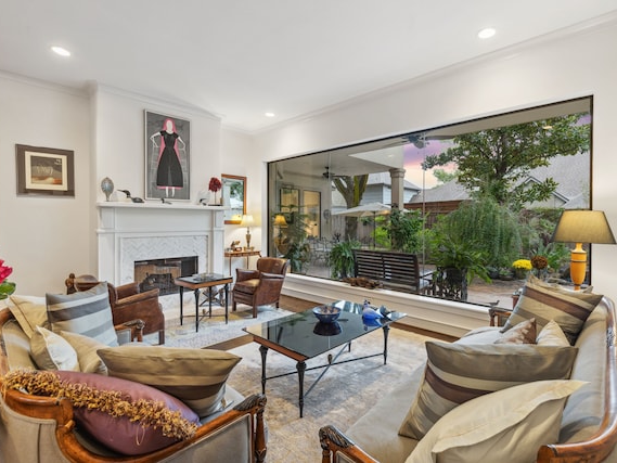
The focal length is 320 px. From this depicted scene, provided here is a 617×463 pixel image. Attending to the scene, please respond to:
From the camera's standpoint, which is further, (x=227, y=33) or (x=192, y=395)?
(x=227, y=33)

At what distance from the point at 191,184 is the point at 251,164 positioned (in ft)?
5.04

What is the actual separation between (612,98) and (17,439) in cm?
435

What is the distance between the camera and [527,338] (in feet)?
5.12

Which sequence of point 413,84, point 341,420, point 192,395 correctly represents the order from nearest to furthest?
1. point 192,395
2. point 341,420
3. point 413,84

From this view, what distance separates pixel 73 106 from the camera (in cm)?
458

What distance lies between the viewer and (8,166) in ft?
13.5

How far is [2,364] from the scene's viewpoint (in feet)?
4.06

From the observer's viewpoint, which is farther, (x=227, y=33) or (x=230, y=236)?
(x=230, y=236)

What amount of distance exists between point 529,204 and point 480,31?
1788mm

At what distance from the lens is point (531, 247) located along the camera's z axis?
10.9ft

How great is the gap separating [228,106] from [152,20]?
2.16 metres

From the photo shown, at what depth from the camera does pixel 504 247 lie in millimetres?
3497

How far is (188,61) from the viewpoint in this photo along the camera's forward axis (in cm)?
373

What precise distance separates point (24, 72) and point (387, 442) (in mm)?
5461

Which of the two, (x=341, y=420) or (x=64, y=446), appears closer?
(x=64, y=446)

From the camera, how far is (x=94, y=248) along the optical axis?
14.7 ft

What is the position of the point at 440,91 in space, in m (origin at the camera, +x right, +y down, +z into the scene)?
(1.60, -1.69, 3.83)

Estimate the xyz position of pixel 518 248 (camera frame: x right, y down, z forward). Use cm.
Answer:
(229, 19, 341)

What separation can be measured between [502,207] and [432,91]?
1.64 metres

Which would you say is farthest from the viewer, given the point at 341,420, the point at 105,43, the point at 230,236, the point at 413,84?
the point at 230,236

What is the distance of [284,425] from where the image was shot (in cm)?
212

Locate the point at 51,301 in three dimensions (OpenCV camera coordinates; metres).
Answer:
(-1.43, 0.39, 1.87)
